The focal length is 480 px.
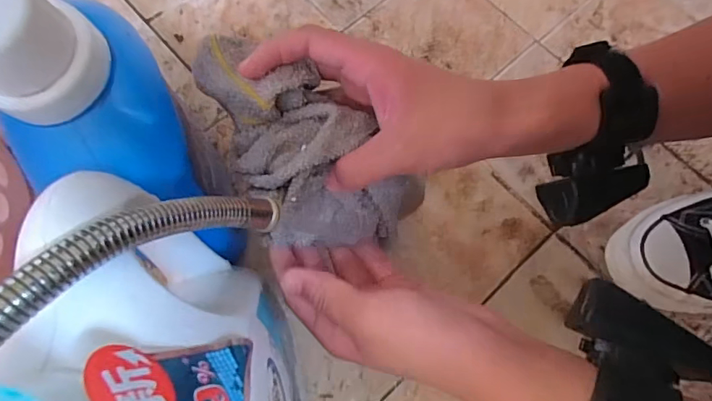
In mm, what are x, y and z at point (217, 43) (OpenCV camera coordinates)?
(-85, -96, 291)

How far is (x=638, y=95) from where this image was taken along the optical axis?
271 mm

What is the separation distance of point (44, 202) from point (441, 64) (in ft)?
1.371

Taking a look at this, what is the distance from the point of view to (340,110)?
0.868ft

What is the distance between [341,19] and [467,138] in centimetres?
31.9

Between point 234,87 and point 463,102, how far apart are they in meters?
0.130

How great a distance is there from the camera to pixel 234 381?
0.172 meters

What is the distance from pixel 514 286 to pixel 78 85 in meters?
0.366

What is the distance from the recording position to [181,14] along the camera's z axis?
0.514 meters

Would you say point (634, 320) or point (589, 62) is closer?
point (634, 320)

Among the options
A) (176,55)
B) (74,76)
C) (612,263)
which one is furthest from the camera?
(176,55)

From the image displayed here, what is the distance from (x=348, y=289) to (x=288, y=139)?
0.301 feet

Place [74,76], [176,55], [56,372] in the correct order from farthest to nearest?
[176,55], [74,76], [56,372]

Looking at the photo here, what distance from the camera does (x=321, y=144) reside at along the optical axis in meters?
0.262

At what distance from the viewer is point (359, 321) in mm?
243

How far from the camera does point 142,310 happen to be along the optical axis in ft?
0.546

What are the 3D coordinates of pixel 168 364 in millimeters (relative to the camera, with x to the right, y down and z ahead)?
(-60, 53, 153)

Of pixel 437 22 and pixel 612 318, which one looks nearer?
pixel 612 318

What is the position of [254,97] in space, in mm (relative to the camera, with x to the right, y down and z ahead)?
(-57, -57, 265)

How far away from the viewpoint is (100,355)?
0.135 m

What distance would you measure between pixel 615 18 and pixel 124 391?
0.580 metres

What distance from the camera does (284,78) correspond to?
26.5 centimetres

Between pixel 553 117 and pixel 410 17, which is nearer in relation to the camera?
pixel 553 117
